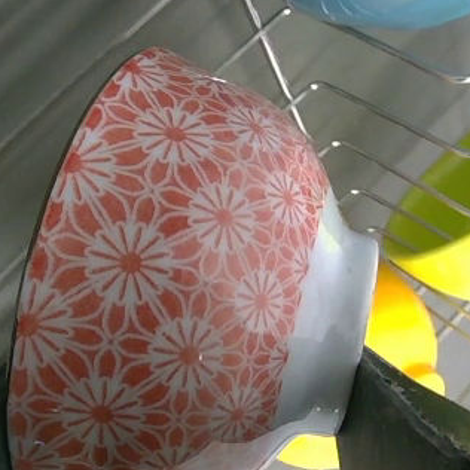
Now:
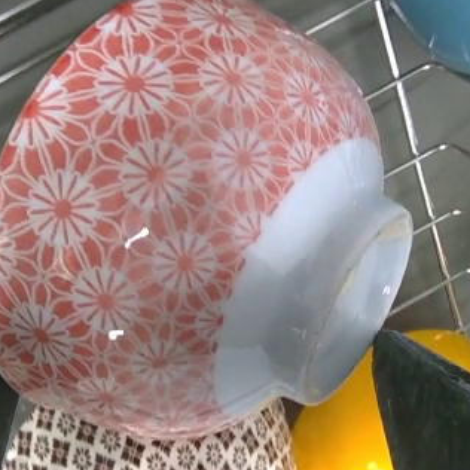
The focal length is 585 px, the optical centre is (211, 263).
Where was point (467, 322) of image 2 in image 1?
hidden
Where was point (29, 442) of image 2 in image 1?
out of view
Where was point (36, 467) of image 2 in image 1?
out of view
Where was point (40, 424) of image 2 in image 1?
out of view
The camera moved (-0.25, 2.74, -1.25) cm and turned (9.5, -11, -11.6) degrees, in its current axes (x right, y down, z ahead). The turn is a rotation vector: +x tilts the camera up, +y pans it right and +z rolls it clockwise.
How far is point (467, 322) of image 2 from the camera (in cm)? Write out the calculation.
Match in image 1: hidden, so can't triangulate
Estimated depth ≈ 28.7 cm
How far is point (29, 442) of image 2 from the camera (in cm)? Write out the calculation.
Match in image 1: out of view, so can't triangulate
Estimated depth ≈ 19.5 cm
